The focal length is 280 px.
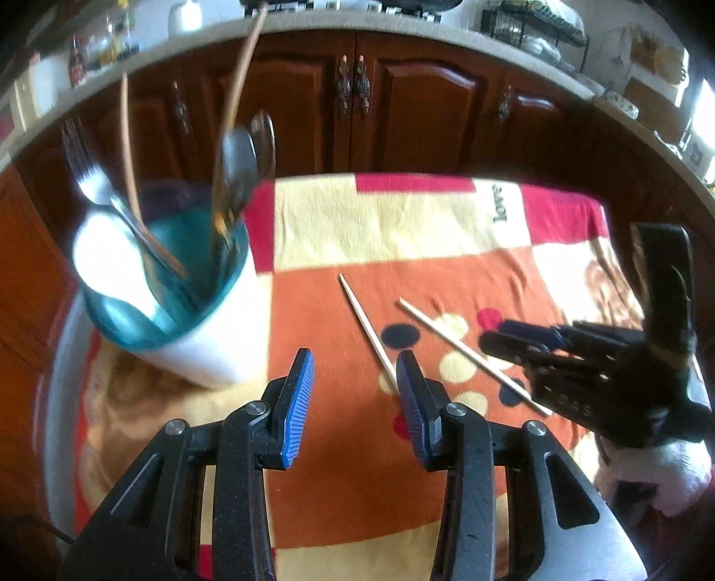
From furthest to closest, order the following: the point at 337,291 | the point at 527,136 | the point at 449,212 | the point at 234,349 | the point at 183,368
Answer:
the point at 527,136 → the point at 449,212 → the point at 337,291 → the point at 234,349 → the point at 183,368

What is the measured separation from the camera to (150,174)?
1.865 ft

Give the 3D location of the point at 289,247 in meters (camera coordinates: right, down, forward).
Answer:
(-0.070, -0.049, 0.294)

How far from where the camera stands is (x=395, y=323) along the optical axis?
0.261 metres

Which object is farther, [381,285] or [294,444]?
[381,285]

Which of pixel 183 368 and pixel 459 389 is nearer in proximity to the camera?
pixel 183 368

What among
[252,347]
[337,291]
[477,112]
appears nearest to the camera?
[252,347]

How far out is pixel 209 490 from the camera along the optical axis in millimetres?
158

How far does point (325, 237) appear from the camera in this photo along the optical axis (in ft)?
0.989

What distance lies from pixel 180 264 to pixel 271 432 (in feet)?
0.539

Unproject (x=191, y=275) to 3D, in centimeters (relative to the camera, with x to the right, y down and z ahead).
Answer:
(-12.2, -1.3, 18.3)

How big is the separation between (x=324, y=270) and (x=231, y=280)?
160mm

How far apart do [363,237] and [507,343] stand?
197mm

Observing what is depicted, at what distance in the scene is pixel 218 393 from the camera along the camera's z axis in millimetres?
209

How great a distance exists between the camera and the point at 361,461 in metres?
0.186

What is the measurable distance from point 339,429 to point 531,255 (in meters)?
0.328

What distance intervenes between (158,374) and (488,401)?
31.4cm

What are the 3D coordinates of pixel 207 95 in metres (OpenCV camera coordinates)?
(-0.342, -0.462, 0.452)

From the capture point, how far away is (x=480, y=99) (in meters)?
0.546

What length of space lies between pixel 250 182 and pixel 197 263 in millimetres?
92

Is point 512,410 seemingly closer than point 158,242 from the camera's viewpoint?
No

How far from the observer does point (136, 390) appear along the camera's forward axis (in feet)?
0.650

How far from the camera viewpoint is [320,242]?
300mm
